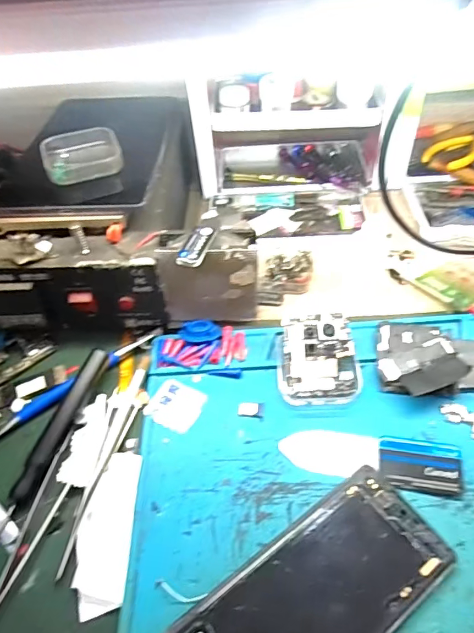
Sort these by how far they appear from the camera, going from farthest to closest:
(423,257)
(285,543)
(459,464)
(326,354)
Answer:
1. (423,257)
2. (326,354)
3. (459,464)
4. (285,543)

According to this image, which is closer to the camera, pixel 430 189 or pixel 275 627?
pixel 275 627

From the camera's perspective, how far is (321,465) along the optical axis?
0.306 meters

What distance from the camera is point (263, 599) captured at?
0.821ft

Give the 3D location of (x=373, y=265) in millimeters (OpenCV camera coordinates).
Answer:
(137, -52, 438)

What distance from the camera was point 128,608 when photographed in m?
0.257

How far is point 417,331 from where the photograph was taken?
0.367 m

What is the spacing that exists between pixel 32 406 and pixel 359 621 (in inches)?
10.87

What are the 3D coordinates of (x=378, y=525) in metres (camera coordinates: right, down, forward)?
(0.089, 0.131, 0.272)

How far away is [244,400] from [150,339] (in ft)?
0.334

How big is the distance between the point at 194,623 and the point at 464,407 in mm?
234

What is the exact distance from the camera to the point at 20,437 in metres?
0.332

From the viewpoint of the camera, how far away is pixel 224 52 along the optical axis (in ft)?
1.401

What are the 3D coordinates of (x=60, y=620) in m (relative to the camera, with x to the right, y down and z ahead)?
(-0.105, 0.181, 0.258)

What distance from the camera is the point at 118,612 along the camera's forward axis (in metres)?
0.258

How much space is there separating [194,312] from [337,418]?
0.507 feet

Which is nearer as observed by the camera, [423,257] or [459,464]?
[459,464]

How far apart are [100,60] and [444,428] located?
404mm

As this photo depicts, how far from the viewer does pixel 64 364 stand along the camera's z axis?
37.6 cm

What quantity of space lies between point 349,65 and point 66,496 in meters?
0.468

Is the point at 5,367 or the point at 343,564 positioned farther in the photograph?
the point at 5,367

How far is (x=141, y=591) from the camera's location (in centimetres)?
26.2

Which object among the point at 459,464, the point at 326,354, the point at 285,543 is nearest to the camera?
the point at 285,543
